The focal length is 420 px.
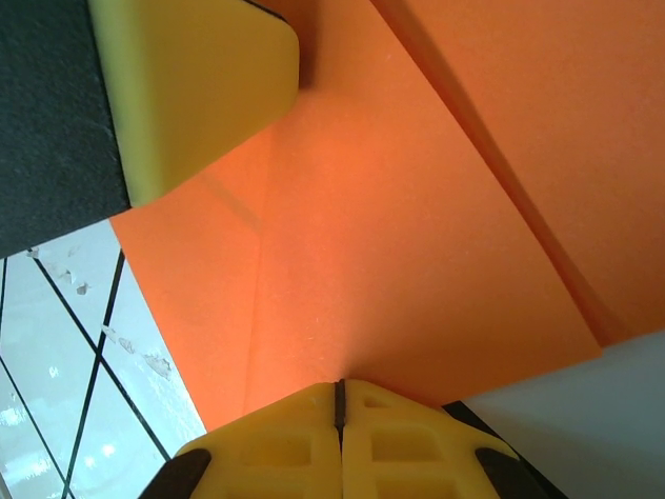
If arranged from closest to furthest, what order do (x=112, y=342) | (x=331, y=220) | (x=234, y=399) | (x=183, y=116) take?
(x=183, y=116) < (x=331, y=220) < (x=234, y=399) < (x=112, y=342)

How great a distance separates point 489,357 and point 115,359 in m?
0.146

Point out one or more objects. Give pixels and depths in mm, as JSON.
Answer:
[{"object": "paper", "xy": [417, 238], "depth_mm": 80}]

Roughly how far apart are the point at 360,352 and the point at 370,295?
0.013 metres

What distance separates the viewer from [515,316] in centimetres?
7.1

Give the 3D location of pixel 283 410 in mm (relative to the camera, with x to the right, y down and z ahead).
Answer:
(-9, 30, 76)

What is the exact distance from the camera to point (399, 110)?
0.078 m

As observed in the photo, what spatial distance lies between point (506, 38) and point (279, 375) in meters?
0.088

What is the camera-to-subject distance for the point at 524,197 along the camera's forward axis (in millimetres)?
67

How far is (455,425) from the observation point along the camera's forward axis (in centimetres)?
6.9

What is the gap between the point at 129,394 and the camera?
159mm

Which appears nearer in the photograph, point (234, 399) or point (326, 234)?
point (326, 234)

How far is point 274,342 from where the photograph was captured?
0.107 metres

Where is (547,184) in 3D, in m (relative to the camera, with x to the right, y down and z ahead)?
(0.034, -0.010, 0.065)

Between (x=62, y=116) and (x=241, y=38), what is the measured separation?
0.029 m

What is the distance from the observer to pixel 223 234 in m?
0.112

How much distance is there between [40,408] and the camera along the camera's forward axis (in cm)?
22.3
